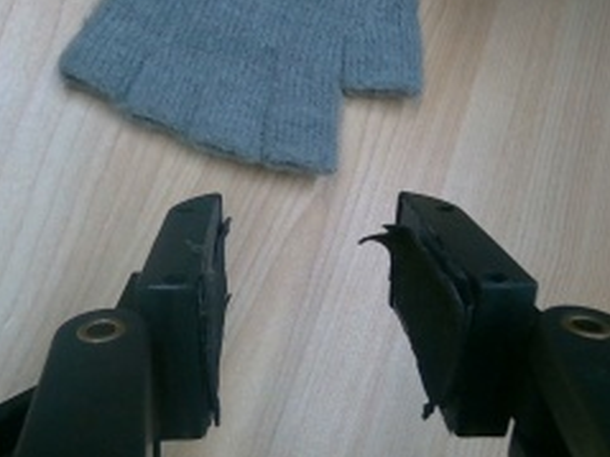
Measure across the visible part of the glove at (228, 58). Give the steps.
True span ≈ 12.1 cm
Endpoints: (62, 58), (419, 58)
Apparent span = 419 − 62 = 357 px
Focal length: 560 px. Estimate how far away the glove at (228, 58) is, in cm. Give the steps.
Distance = focal length × true span / apparent span = 560 × 12.1 / 357 = 19.0 cm
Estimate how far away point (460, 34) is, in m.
0.21
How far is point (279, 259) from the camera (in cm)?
17.8
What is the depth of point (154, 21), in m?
0.18
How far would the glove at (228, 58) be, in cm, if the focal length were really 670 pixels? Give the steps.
Distance = focal length × true span / apparent span = 670 × 12.1 / 357 = 22.7 cm
